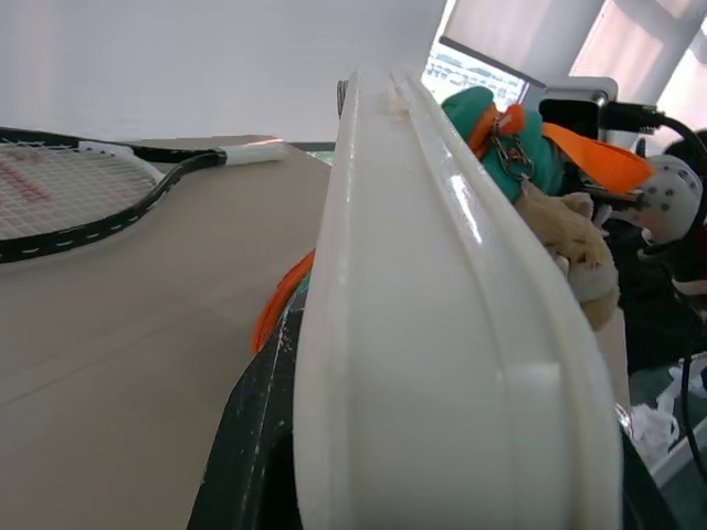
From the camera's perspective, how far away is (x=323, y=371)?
7.0cm

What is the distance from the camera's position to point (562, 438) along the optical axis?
0.212 ft

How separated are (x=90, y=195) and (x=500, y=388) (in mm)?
554

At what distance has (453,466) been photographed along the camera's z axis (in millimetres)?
62

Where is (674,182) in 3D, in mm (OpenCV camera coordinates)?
(230, -60, 309)

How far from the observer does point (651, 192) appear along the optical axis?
0.32m

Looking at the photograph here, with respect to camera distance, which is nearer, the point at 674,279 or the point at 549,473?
the point at 549,473

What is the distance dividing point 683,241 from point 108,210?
0.55 meters

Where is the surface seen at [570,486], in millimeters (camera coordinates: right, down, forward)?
(31, 32, 62)

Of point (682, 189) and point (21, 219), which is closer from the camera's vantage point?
point (682, 189)

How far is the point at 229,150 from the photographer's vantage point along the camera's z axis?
686 mm

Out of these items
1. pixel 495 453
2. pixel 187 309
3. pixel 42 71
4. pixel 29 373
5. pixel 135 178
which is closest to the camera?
pixel 495 453

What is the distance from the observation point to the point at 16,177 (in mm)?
490

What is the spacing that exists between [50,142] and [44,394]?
38.7cm

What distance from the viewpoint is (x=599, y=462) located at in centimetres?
6.4

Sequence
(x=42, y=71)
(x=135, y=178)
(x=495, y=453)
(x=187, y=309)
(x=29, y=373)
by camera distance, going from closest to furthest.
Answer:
(x=495, y=453) < (x=29, y=373) < (x=187, y=309) < (x=135, y=178) < (x=42, y=71)

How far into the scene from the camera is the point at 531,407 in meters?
0.07

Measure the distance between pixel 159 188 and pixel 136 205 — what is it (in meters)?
0.06

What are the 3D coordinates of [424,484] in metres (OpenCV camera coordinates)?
(0.010, 0.031, 0.062)

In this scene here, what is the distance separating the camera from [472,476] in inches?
2.43

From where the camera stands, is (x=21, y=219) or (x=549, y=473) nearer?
(x=549, y=473)

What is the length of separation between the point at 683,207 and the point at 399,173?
1.094ft
